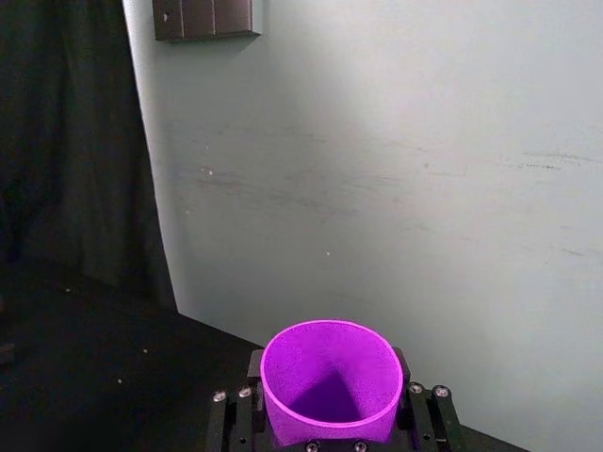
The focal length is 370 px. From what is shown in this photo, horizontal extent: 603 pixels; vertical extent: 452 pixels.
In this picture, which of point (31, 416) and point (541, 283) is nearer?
point (31, 416)

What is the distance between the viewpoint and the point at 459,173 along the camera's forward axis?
630 mm

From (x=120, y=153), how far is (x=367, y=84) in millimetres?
600

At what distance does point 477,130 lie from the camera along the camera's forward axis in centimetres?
60.0

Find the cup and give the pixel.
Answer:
[330,372]

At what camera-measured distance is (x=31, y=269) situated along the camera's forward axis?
76.9cm

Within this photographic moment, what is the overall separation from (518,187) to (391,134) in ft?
0.745

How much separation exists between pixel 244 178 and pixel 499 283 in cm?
56.1

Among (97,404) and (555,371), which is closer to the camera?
(97,404)

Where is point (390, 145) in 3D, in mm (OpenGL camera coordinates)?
(163, 147, -673)

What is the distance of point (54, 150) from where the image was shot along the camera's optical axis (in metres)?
0.825

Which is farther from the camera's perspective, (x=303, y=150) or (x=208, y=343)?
(x=303, y=150)

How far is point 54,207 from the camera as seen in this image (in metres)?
0.859

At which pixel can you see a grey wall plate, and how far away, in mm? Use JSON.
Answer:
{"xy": [203, 17], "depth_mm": 751}

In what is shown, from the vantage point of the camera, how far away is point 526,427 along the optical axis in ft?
2.267

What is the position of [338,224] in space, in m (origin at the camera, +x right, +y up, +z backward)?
(0.078, 0.004, -0.766)

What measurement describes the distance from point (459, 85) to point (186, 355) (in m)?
0.591

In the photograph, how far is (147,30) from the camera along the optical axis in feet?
2.854

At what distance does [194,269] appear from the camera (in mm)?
1019
